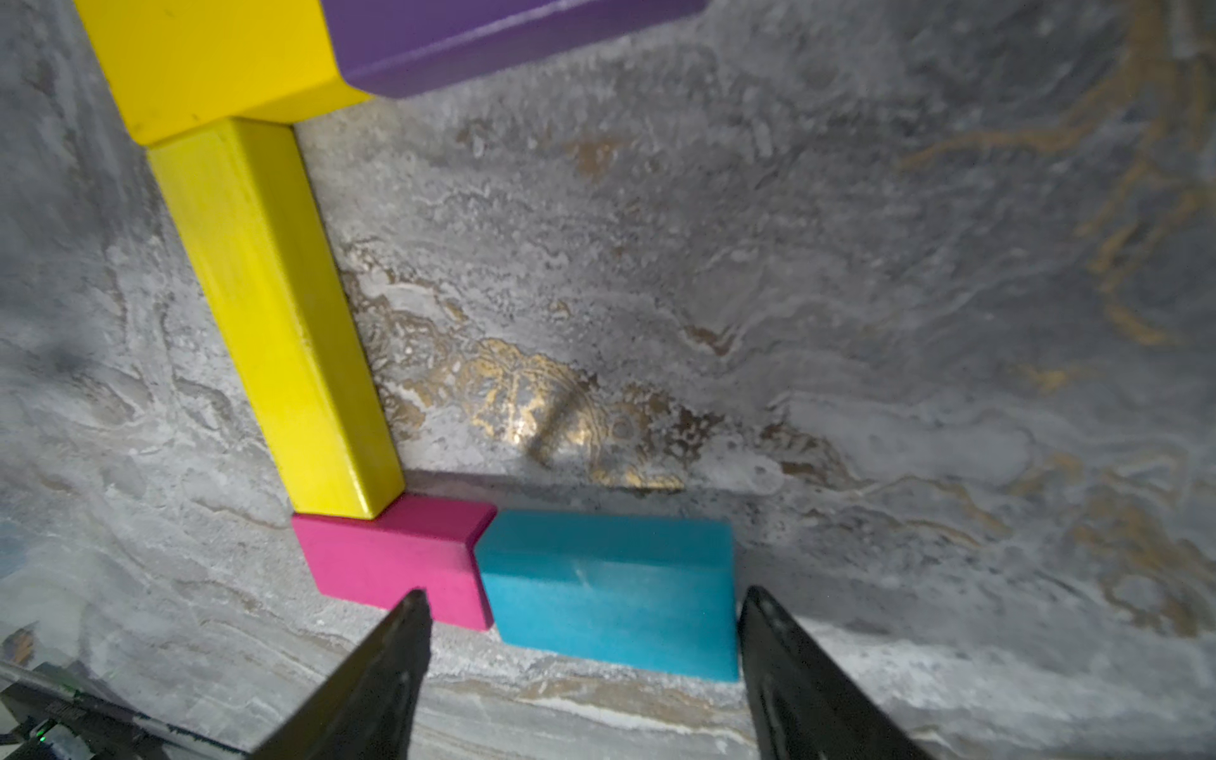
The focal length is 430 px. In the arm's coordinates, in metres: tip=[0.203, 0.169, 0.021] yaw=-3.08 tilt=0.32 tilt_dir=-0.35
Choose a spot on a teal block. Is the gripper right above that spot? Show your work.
Teal block: at (605, 586)
Spot straight below the gripper: (594, 606)
Error right in the image ≈ 0.002 m
Error up in the image ≈ 0.006 m
Image right, in the arm's axes = (cos(yaw), sin(yaw)) = (cos(-3.08), sin(-3.08)) = (-0.998, -0.062)
Image up, in the arm's axes = (-sin(yaw), cos(yaw)) = (0.062, -0.998)
Move = error right × image right + error up × image up = 0.002 × (-0.998, -0.062) + 0.006 × (0.062, -0.998) = (-0.002, -0.006) m
New position = tip + move = (0.203, 0.169) + (-0.002, -0.006) = (0.201, 0.163) m
Distance to move = √((-0.002)² + (-0.006)²) = 0.006 m
Lined up (within 0.02 m)? 0.006 < 0.02, so yes
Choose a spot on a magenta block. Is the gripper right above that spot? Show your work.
Magenta block: at (395, 558)
Spot straight below the gripper: (594, 606)
Error right in the image ≈ -0.056 m
Error up in the image ≈ -0.003 m
Image right, in the arm's axes = (cos(yaw), sin(yaw)) = (cos(-3.08), sin(-3.08)) = (-0.998, -0.062)
Image up, in the arm's axes = (-sin(yaw), cos(yaw)) = (0.062, -0.998)
Move = error right × image right + error up × image up = -0.056 × (-0.998, -0.062) + (-0.003) × (0.062, -0.998) = (0.056, 0.006) m
New position = tip + move = (0.203, 0.169) + (0.056, 0.006) = (0.259, 0.175) m
Distance to move = √(0.056² + 0.006²) = 0.056 m
Lined up (within 0.02 m)? 0.056 ≥ 0.02, so no
